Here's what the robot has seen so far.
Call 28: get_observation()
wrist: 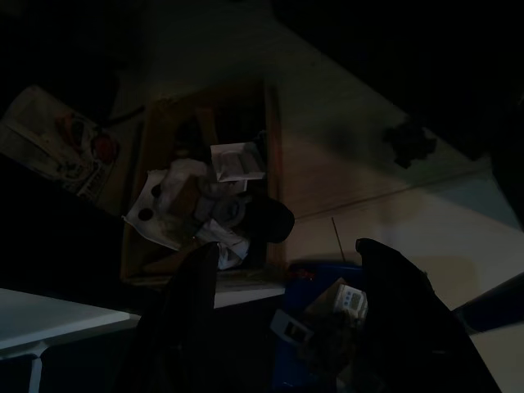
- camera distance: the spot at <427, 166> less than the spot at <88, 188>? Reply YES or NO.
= YES.
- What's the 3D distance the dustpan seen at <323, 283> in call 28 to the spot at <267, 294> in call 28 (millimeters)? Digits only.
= 120
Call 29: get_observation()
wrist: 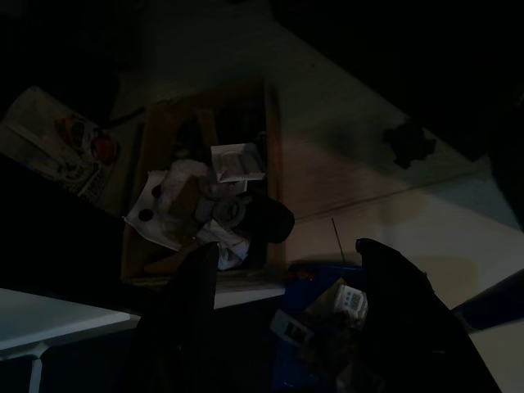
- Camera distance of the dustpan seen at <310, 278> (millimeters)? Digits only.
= 655
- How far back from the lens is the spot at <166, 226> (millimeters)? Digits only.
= 648
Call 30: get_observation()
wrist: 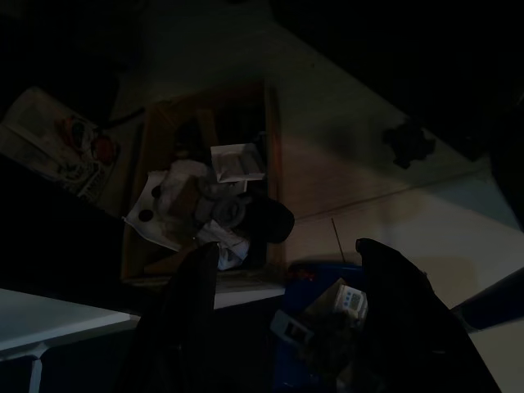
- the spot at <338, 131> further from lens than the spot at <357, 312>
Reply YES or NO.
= YES.
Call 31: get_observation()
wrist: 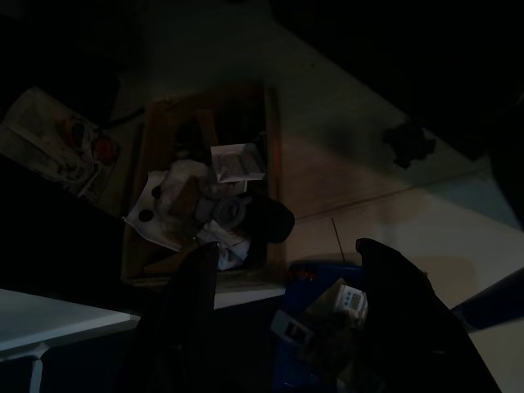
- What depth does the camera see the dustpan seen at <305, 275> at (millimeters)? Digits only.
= 660
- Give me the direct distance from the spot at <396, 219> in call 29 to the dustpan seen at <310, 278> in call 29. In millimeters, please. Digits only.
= 209
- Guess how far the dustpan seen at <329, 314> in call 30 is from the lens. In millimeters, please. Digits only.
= 598
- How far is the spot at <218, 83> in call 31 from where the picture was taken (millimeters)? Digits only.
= 981
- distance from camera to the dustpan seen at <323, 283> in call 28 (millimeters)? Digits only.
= 644
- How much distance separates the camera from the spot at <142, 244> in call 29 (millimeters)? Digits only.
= 673
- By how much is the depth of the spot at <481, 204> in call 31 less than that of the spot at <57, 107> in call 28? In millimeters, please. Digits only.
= 233
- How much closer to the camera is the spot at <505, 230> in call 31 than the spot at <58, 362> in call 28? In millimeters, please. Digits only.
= 176
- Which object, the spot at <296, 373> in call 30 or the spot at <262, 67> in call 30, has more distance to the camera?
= spot at <262, 67> in call 30
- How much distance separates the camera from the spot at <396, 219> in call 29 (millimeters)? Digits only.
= 672
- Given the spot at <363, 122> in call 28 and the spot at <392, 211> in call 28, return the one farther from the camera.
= spot at <363, 122> in call 28
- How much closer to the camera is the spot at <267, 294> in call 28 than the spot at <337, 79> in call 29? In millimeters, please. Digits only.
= 183
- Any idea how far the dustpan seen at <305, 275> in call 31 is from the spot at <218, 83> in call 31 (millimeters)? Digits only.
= 615
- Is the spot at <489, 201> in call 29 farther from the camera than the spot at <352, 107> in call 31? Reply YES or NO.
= NO.
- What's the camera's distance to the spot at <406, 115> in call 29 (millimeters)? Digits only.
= 763
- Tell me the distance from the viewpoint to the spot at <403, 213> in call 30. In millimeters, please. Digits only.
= 672
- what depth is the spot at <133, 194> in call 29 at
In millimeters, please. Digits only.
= 682
